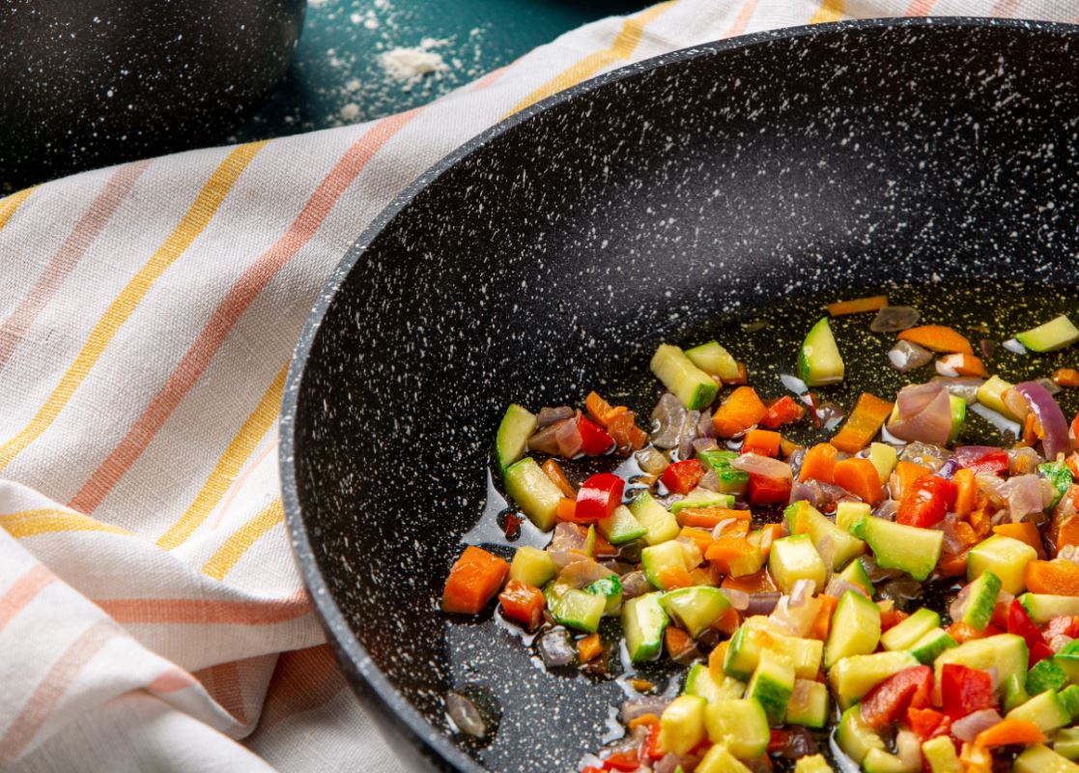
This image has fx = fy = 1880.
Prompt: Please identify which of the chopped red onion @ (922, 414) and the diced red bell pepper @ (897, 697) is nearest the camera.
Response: diced red bell pepper

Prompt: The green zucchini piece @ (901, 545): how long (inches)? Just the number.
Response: 0.8

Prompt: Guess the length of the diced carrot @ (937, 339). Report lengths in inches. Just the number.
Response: 0.8

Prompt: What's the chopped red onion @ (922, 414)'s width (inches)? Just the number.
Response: 0.6

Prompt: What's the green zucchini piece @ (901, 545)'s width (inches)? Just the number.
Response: 0.4

